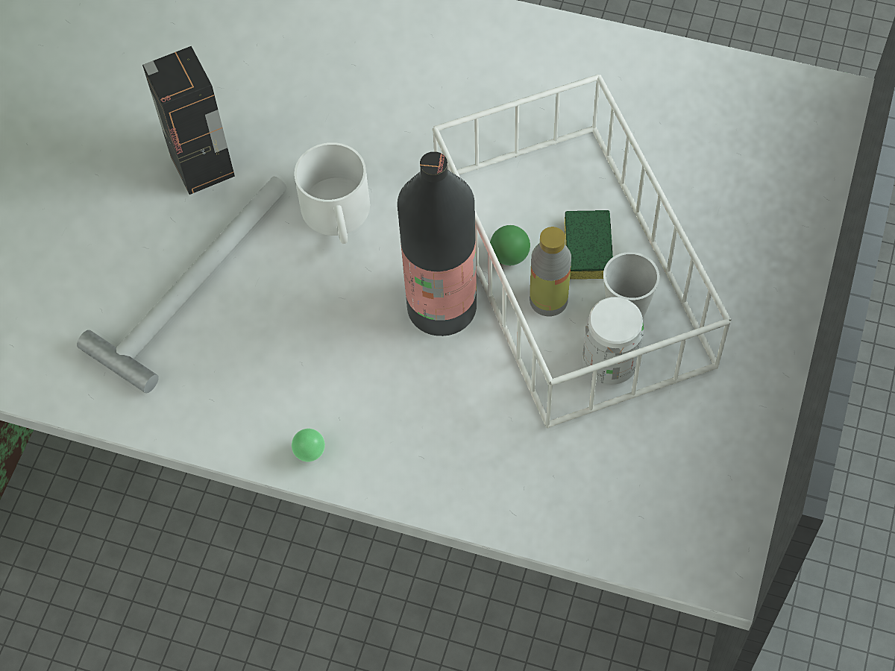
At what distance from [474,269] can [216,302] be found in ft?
1.133

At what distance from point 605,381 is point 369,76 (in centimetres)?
56.8

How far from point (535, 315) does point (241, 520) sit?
931 mm

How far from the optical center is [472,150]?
2104 mm

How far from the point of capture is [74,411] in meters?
1.931

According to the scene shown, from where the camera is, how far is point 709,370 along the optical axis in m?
1.930

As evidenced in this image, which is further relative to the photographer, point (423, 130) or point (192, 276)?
point (423, 130)

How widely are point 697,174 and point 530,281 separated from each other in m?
0.300

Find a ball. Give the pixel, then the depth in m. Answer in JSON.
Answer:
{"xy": [510, 244], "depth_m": 1.975}

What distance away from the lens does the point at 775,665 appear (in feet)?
8.409

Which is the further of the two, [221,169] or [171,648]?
[171,648]

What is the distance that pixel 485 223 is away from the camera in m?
2.048

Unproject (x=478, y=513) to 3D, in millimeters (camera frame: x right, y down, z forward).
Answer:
(36, 209, 1852)

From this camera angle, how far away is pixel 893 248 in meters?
2.940

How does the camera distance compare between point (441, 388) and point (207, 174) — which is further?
point (207, 174)

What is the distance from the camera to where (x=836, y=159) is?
2.082 meters

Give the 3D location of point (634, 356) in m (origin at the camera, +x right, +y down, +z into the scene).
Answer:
(0.215, 0.024, 1.816)

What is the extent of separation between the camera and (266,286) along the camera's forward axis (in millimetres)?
2010
